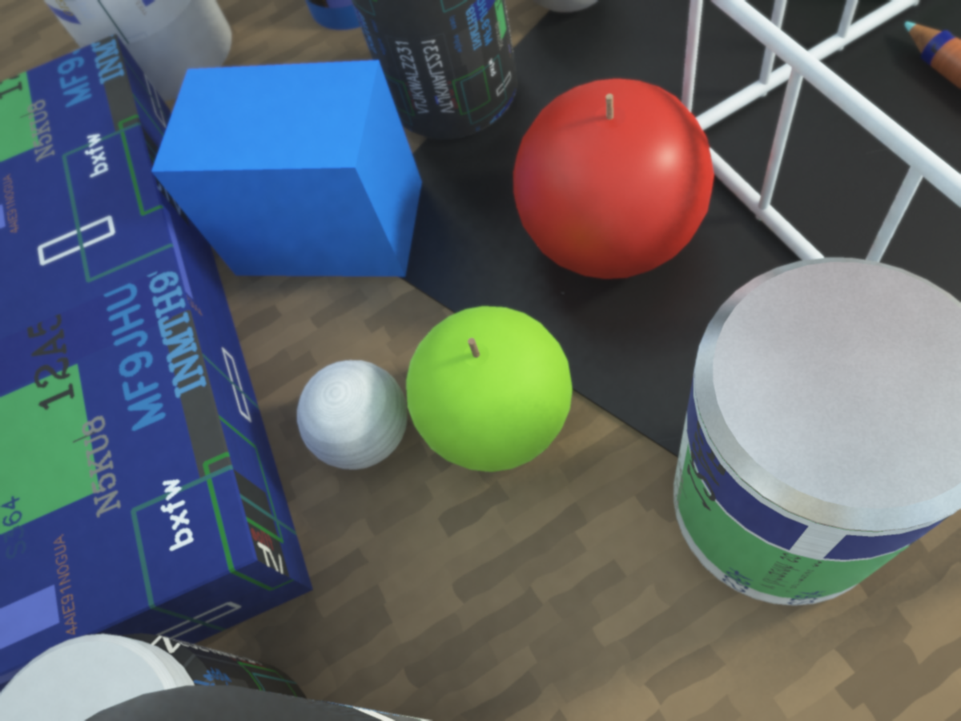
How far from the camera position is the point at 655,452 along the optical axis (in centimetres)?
30.9

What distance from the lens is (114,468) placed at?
283 mm

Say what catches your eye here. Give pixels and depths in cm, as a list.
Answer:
- block [294,168]: 29.9 cm
- ball [351,414]: 29.2 cm

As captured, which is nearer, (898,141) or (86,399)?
(898,141)

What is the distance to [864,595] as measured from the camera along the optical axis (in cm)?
27.5

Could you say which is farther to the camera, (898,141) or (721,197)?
(721,197)

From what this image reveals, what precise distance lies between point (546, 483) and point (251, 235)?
0.540 ft

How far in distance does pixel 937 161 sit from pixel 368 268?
0.223 metres

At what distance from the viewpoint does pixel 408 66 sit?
350 mm

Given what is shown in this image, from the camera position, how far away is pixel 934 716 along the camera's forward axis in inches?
10.08

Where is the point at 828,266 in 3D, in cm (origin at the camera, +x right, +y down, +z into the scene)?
(9.1, -2.5, 20.8)

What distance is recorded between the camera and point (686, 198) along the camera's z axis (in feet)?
0.962

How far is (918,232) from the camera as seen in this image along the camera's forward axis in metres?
0.330

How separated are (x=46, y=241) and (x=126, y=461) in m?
0.116

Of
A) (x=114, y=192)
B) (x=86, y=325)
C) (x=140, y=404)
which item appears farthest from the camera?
(x=114, y=192)

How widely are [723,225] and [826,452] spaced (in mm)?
180

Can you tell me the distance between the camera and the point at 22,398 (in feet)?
0.993

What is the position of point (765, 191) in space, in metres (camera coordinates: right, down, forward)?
(0.117, -0.069, 0.329)
